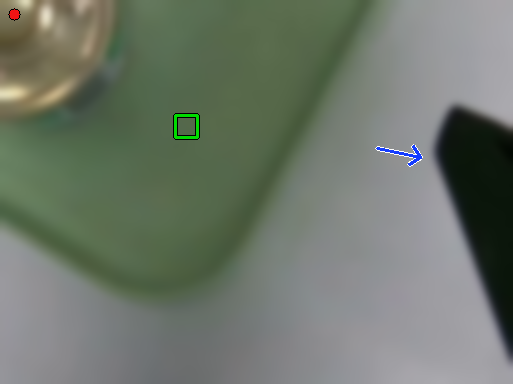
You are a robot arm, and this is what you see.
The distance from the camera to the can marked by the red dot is 8.6 inches.
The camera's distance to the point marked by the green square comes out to 9.9 inches.
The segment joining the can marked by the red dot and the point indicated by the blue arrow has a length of 5.2 inches.
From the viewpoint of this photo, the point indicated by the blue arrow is 9.9 inches away.
